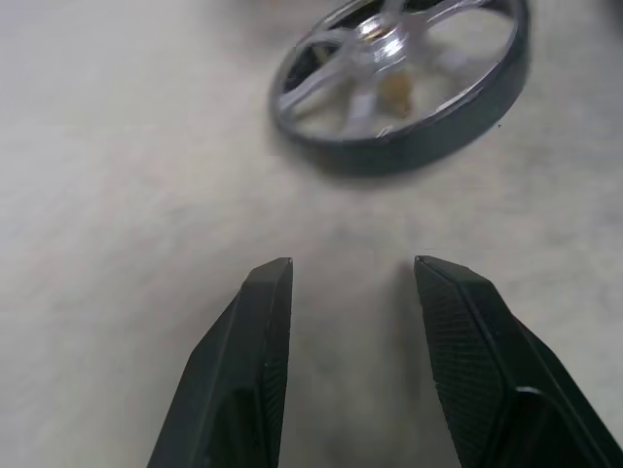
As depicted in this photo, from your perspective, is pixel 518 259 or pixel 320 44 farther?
pixel 320 44

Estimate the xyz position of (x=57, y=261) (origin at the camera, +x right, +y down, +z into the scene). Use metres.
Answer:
(-0.090, 0.009, 0.133)

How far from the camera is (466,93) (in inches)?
4.10

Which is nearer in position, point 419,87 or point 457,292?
point 457,292

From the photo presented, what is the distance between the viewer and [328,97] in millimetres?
139

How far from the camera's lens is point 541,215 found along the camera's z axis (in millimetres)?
105

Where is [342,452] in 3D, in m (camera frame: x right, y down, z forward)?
(0.006, 0.047, 0.083)

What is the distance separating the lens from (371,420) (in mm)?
86

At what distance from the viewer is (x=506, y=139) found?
11.9 cm

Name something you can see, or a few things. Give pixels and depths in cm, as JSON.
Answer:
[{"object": "rotor", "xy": [403, 84], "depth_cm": 12.6}]

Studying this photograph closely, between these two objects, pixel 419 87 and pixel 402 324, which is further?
pixel 419 87

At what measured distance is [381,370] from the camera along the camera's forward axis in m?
0.091

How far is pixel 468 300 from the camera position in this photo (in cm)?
7.1

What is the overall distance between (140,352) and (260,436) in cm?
5.5

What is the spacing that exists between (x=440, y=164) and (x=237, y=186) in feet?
0.221

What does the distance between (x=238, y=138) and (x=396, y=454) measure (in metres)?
0.113

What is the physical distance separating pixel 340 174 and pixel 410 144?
2.5 cm

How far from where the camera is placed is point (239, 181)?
0.437 feet
